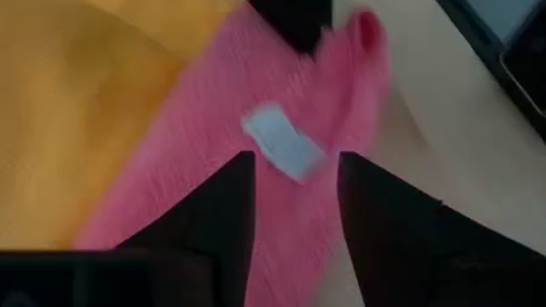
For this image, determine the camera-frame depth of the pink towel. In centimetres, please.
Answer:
19.3 centimeters
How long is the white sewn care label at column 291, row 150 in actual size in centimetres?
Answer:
3.5 centimeters
